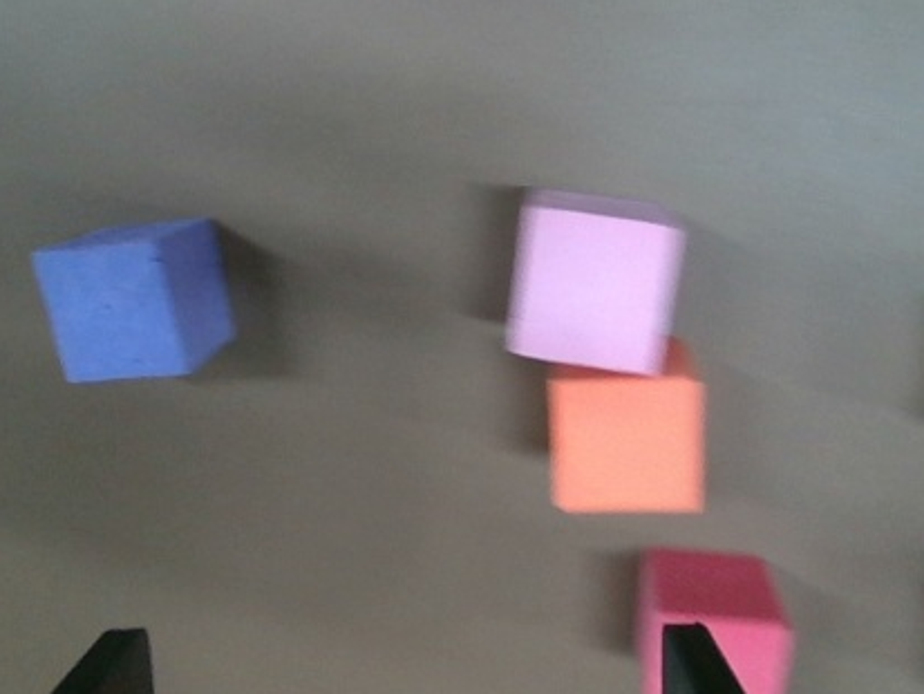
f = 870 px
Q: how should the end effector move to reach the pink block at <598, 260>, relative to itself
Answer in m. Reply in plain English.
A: Head 0.065 metres right, 0.062 metres up and 0.190 metres forward.
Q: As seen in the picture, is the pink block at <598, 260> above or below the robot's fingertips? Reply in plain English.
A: In the picture, the pink block at <598, 260> is above the robot's fingertips.
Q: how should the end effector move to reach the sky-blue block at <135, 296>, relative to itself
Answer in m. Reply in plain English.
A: Head 0.128 metres left, 0.046 metres up and 0.212 metres forward.
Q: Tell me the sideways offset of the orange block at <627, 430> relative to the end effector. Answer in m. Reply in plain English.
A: I'd say 0.080 metres right.
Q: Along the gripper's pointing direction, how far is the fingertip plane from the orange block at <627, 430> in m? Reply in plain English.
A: Roughly 0.196 metres.
